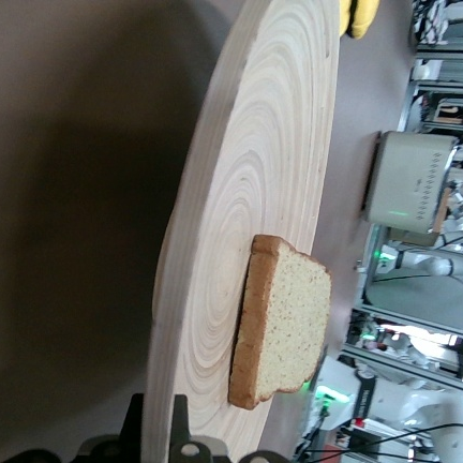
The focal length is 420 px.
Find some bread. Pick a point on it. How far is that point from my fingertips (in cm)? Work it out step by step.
Where the fingertips would meet: at (159, 418), depth: about 16.4 cm
Bread: at (285, 308), depth: about 25.5 cm
Ahead = object depth - fingertip depth = 25.5 - 16.4 = 9.1 cm
Right of the fingertips: about 7.2 cm
Down from the fingertips: about -3.4 cm
Straight-line distance = sqrt(ahead^2 + right^2 + down^2) = sqrt(9.1^2 + 7.2^2 + (-3.4)^2) = 12.1 cm
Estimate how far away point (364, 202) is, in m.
1.167
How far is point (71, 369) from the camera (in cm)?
19.1
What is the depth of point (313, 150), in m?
0.277
